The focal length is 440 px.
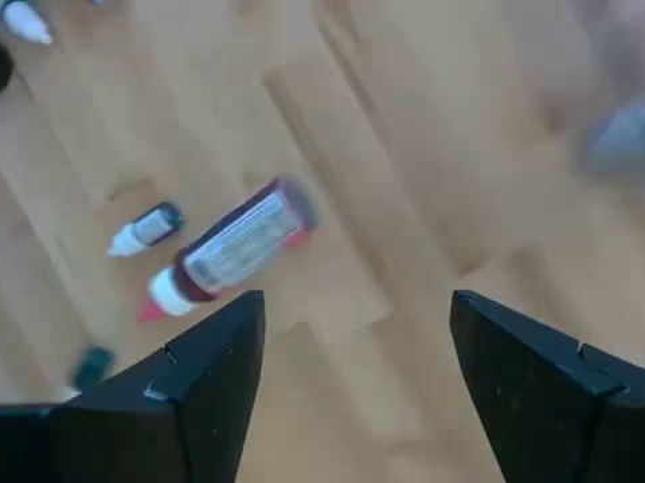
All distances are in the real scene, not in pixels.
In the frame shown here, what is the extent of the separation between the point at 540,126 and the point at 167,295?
0.724 feet

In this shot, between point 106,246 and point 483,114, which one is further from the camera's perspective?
point 106,246

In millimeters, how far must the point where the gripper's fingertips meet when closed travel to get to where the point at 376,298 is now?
146

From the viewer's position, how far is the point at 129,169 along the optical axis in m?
0.270

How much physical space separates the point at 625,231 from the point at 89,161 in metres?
0.312

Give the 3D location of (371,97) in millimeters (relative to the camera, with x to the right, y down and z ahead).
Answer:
(27, -80, 243)

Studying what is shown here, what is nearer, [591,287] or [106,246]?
[591,287]

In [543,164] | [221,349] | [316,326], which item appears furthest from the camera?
[316,326]

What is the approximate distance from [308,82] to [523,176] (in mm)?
129

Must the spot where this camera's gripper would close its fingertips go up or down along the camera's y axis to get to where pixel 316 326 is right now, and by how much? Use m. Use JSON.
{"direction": "down", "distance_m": 0.032}

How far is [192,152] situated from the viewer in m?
0.263

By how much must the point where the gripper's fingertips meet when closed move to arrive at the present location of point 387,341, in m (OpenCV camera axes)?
(0.026, 0.040, 0.145)

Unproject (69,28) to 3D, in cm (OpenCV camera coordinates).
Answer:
(-15.6, -13.1, 26.8)

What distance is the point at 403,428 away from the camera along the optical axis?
0.843ft

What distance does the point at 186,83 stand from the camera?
26.0 centimetres

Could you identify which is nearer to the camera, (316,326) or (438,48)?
(438,48)

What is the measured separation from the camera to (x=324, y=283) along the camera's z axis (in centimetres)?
25.7

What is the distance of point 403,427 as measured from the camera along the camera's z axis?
257mm

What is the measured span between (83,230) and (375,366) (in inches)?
7.90

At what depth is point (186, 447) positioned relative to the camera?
6.1cm

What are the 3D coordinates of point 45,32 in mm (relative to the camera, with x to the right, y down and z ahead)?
(-164, -123, 257)

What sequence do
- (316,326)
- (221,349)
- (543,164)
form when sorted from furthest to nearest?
(316,326), (543,164), (221,349)

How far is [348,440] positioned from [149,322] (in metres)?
0.143

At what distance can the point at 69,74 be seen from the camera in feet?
0.889

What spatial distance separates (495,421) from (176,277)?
0.620 ft

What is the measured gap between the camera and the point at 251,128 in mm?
256

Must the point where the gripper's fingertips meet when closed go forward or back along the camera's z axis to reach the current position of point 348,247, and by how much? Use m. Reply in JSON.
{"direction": "forward", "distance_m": 0.144}
